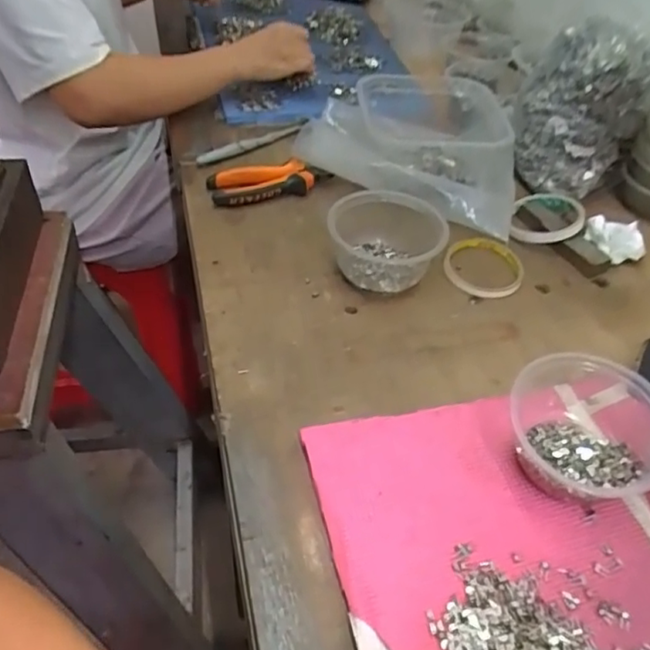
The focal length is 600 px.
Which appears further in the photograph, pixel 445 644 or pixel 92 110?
pixel 92 110

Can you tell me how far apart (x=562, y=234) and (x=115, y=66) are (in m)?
0.560

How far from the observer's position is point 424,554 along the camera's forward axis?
0.401m

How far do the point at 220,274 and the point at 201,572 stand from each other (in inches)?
26.29

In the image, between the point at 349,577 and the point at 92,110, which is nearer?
the point at 349,577

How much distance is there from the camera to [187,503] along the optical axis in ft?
3.352

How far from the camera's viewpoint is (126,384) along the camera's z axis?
88.1cm

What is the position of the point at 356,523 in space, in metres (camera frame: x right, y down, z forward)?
(0.022, 0.138, 0.416)

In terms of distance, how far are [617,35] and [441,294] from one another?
371 mm

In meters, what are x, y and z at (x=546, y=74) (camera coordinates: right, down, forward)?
(0.258, -0.291, 0.699)

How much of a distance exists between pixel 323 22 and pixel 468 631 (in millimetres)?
974

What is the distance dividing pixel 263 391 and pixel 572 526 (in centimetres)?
25.7

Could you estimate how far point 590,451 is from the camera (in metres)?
0.444

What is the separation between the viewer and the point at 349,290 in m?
0.598

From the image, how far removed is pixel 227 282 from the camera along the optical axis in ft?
1.907

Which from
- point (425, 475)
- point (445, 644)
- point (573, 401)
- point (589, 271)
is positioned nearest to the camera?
point (445, 644)

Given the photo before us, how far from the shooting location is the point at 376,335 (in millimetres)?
551

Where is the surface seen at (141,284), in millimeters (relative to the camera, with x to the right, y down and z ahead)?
(-326, -72, 1069)

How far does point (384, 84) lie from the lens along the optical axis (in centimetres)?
78.8

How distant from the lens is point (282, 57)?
0.848 m

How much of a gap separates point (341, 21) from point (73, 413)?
35.16 inches

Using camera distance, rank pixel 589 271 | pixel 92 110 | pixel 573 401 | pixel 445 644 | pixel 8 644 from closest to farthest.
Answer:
1. pixel 8 644
2. pixel 445 644
3. pixel 573 401
4. pixel 589 271
5. pixel 92 110

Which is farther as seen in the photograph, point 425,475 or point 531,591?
point 425,475
